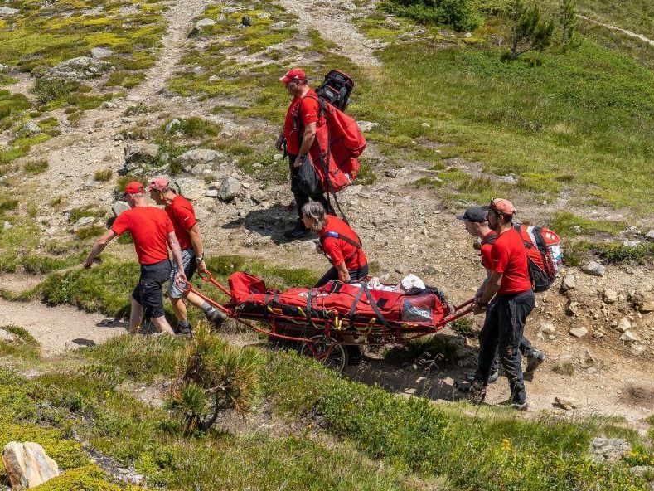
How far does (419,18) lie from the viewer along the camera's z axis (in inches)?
1856

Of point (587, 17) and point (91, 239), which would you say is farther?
point (587, 17)

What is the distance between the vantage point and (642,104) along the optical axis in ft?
90.0

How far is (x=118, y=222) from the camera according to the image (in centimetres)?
962

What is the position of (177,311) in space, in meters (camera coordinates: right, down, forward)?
(-2.92, 1.29, 10.51)

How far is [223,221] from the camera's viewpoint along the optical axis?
1604 centimetres

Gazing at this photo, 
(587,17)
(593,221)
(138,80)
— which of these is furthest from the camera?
(587,17)

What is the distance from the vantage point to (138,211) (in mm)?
9779

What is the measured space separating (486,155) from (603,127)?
23.8 ft

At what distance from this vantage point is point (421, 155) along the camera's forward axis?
19.1 meters

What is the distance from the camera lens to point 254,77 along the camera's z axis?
31.9 m

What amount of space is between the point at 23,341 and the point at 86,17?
187 feet

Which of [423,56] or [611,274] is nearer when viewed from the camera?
[611,274]

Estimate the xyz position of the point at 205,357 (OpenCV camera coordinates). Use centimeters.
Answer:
(-141, 130, 625)

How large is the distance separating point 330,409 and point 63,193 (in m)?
15.1

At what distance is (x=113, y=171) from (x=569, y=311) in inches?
633

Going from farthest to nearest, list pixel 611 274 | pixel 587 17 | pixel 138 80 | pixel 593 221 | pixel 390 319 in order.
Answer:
pixel 587 17 > pixel 138 80 > pixel 593 221 > pixel 611 274 > pixel 390 319

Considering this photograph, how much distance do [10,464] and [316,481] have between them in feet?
10.1

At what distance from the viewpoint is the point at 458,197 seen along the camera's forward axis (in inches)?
612

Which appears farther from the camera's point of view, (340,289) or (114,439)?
(340,289)

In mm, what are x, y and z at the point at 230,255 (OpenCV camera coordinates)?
(-2545, 252, 14282)

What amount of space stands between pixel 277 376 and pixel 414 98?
69.4 feet

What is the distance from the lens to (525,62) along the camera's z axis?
3289 cm
